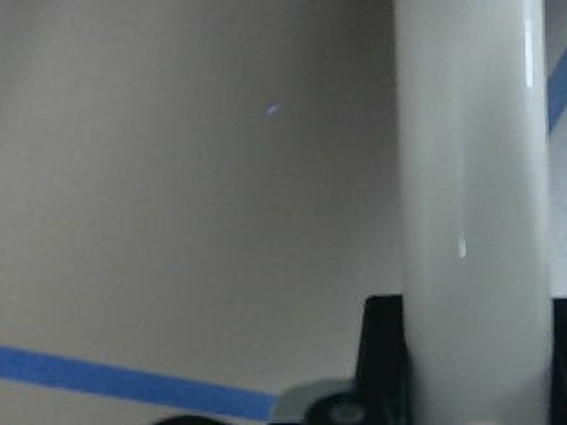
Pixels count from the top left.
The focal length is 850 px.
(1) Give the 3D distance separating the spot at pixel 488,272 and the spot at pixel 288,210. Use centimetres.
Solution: Around 10.9 cm.
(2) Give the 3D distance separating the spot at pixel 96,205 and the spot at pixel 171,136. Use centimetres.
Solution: Around 2.6 cm.
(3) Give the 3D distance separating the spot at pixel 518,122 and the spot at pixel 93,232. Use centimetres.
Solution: Around 13.2 cm.
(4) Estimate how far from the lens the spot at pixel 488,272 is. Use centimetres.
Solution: Around 13.3 cm.
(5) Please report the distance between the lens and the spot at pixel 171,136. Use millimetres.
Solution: Around 221 mm.
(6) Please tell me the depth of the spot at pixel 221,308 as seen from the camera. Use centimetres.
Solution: Around 24.9 cm.
